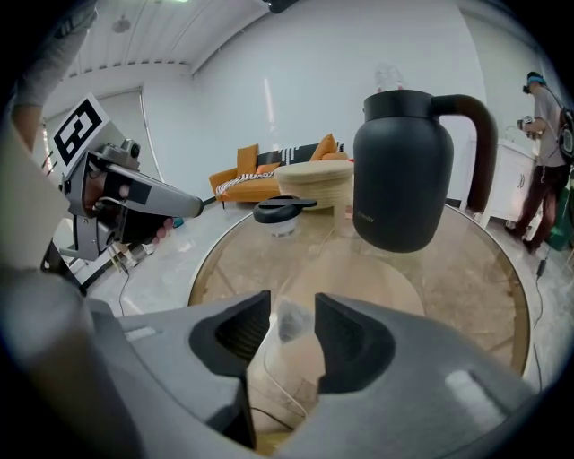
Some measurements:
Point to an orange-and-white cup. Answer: Not found
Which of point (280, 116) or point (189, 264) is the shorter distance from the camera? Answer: Point (189, 264)
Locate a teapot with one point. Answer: (404, 171)
